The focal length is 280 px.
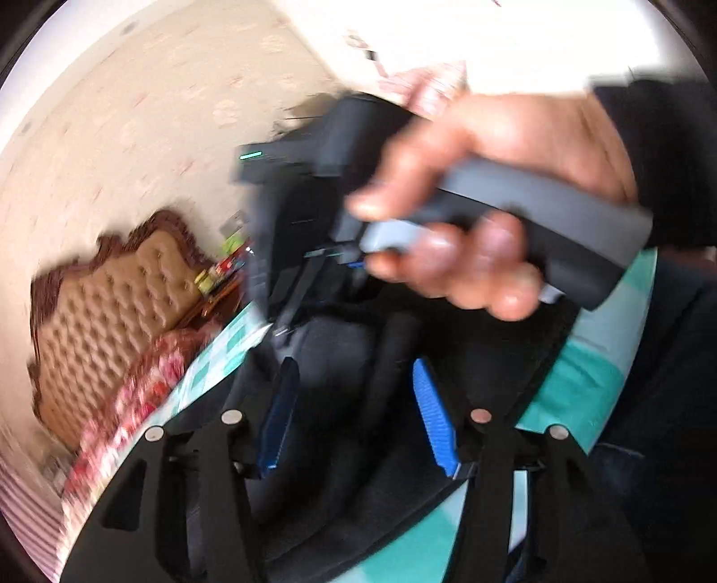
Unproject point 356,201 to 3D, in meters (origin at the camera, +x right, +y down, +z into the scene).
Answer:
(0.000, -0.033, 0.094)

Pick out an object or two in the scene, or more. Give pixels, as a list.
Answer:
- dark sleeve (663,171)
- black pants (386,359)

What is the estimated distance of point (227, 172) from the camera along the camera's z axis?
4.425ft

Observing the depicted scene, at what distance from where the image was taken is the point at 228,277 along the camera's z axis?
4.048 ft

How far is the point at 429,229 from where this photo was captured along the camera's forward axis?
0.309 ft

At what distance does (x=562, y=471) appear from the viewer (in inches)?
1.79

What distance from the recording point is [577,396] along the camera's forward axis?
0.305ft

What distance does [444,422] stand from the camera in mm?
73

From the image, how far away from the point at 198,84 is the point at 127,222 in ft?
3.057

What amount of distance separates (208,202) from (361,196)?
5.225 feet

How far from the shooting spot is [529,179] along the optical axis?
7.0 cm

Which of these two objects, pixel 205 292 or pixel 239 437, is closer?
pixel 239 437

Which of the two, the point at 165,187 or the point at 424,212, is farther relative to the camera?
the point at 165,187

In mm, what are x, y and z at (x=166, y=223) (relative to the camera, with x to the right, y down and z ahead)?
(-1042, -388, 1204)

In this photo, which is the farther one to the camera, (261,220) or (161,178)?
(161,178)

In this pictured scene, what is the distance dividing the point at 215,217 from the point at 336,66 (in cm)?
123.6

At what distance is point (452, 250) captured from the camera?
90 mm
